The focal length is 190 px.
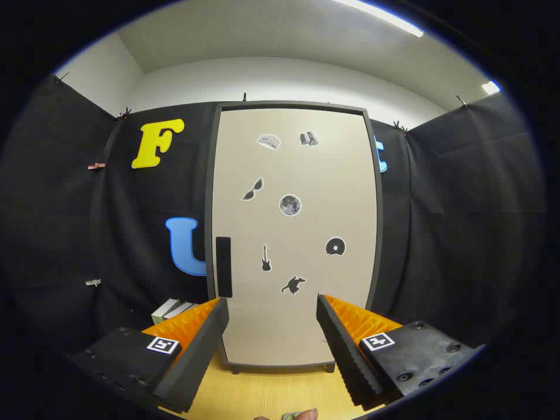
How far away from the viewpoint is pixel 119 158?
74.4 cm

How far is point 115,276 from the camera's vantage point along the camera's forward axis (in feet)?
2.203

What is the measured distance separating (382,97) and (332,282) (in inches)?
61.06

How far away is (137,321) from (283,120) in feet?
4.364

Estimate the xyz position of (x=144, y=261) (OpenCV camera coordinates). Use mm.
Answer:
(-674, 286, 748)

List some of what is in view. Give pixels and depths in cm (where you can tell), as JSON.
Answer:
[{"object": "cabinet door", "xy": [296, 234], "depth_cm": 38.4}, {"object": "wooden tabletop", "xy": [267, 393]}]

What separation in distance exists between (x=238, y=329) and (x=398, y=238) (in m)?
1.070

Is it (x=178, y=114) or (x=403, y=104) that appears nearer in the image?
(x=178, y=114)

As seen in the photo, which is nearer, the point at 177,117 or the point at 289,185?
the point at 289,185

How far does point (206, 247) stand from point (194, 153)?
66.2 cm

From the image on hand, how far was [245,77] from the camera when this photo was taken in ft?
3.022

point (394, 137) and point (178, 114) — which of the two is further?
point (394, 137)

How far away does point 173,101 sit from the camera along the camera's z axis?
33.33 inches

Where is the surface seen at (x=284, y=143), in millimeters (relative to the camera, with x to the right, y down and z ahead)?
(11, -167, 398)

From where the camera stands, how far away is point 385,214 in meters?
1.017

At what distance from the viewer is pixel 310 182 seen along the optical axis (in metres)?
0.391

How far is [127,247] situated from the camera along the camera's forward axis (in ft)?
2.373

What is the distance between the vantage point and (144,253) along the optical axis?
75.4cm
